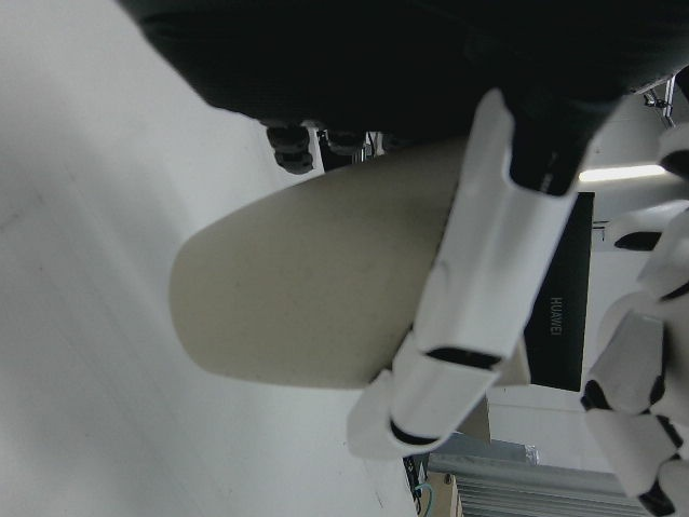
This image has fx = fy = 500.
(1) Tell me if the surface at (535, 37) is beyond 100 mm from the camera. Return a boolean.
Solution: false
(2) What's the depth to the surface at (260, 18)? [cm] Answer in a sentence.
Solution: The z-distance from the camera to the surface at (260, 18) is 8.0 cm.
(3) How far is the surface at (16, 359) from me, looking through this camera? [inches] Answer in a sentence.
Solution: The z-distance from the camera to the surface at (16, 359) is 9.9 in.
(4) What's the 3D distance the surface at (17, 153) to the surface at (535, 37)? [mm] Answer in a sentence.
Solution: In the real scene, the surface at (17, 153) and the surface at (535, 37) are separated by 270 mm, point to point.
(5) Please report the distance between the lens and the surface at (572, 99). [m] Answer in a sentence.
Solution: The camera sees the surface at (572, 99) at a depth of 0.072 m.
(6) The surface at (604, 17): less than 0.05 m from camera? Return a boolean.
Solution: false
